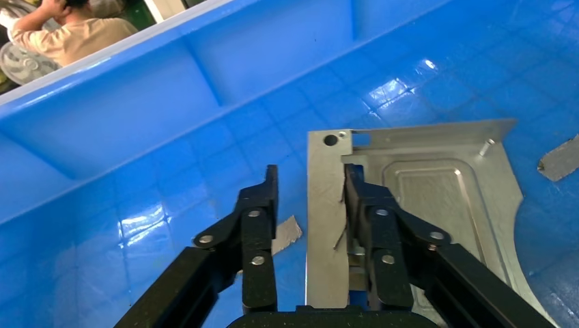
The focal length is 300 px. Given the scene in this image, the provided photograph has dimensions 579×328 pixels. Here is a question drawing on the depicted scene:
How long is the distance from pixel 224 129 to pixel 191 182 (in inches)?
3.14

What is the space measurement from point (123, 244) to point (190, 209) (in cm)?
7.8

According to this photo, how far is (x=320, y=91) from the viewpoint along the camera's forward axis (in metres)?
0.370

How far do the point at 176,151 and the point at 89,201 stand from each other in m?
0.119

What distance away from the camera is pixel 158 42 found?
0.289 m

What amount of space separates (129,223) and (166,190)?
51 mm

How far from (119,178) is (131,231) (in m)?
0.084

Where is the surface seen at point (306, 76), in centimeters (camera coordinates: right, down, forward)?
(2.1, -12.0, 39.2)

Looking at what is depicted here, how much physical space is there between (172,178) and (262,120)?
0.413 feet

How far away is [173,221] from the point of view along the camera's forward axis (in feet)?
1.014

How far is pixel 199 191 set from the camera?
323mm

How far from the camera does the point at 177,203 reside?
0.321m

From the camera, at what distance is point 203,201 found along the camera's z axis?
314 mm

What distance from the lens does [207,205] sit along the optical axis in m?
0.310

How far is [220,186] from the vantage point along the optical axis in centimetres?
32.0

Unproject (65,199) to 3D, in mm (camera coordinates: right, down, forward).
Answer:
(-279, 40, 365)

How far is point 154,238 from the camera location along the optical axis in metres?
0.303

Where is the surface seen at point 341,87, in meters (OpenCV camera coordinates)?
(0.063, -0.098, 0.365)
